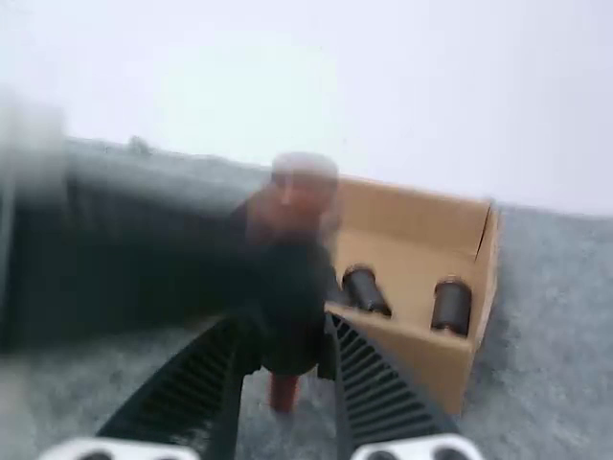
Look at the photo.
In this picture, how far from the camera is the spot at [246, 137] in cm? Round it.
approximately 47 centimetres
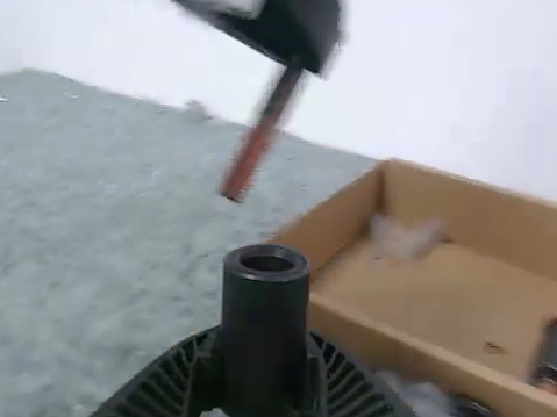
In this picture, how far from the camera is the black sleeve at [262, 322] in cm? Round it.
approximately 10 centimetres
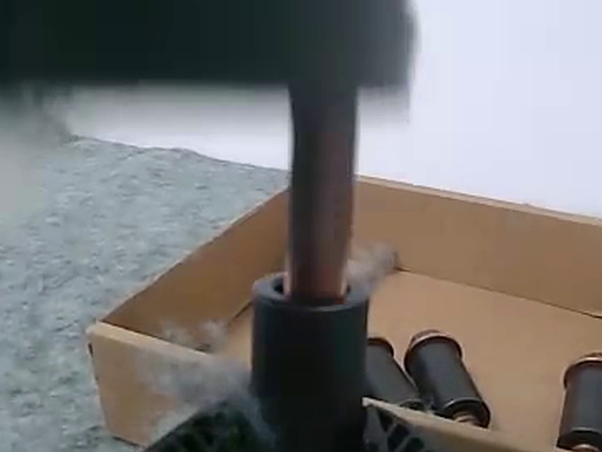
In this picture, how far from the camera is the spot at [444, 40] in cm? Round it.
approximately 41 centimetres
